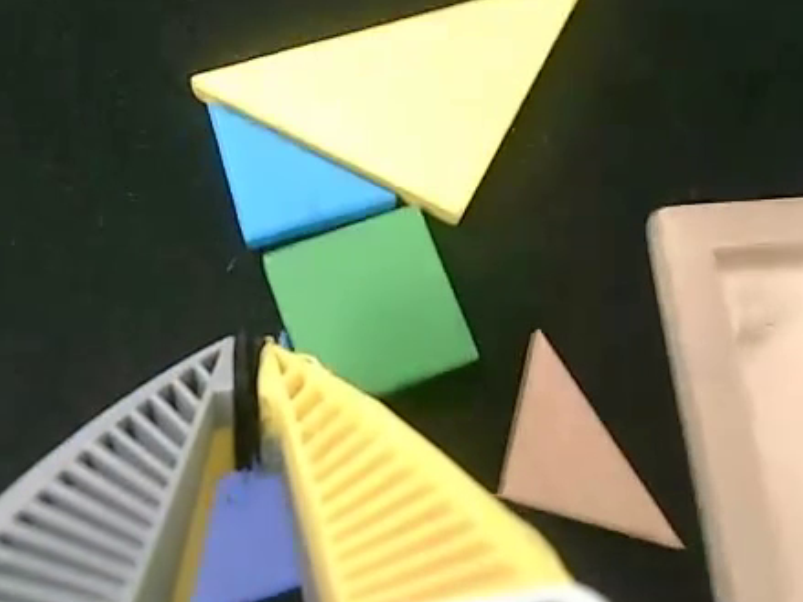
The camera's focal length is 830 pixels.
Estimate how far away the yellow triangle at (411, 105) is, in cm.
19.4
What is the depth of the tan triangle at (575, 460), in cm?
16.2
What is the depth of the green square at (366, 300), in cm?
16.9
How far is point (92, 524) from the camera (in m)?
0.09
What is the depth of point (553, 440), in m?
0.16
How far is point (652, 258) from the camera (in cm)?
18.1
